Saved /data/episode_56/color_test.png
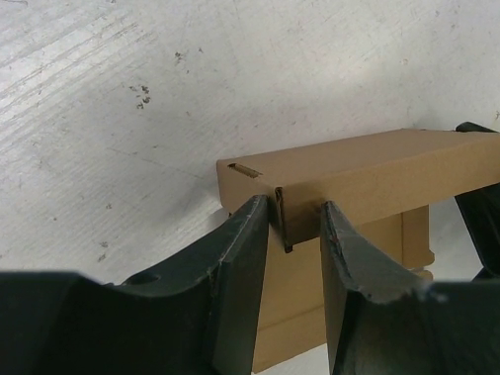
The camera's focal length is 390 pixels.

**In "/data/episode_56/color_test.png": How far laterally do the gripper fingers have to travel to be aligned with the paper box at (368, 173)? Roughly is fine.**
Right 30 millimeters.

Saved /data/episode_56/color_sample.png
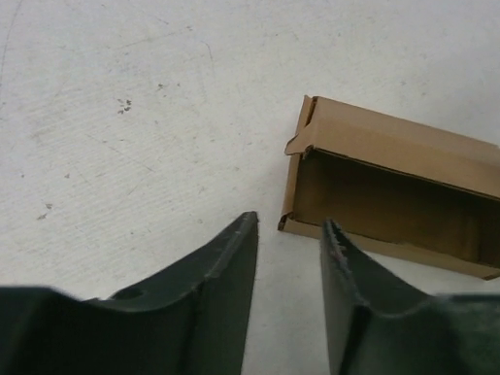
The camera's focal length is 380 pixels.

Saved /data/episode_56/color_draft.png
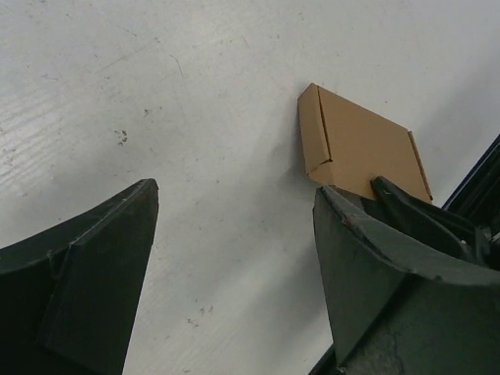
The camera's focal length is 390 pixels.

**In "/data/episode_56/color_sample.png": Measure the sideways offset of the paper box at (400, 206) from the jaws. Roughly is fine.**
Right 67 millimeters.

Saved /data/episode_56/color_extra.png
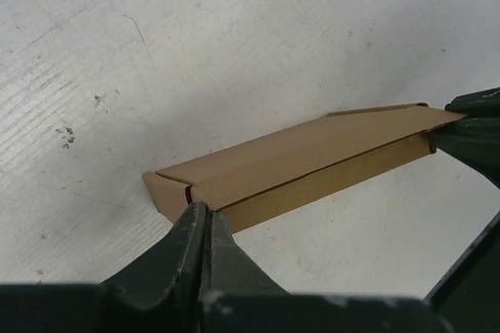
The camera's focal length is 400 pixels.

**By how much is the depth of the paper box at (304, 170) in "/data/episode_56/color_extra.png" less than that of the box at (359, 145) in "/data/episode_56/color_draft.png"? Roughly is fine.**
157 millimeters.

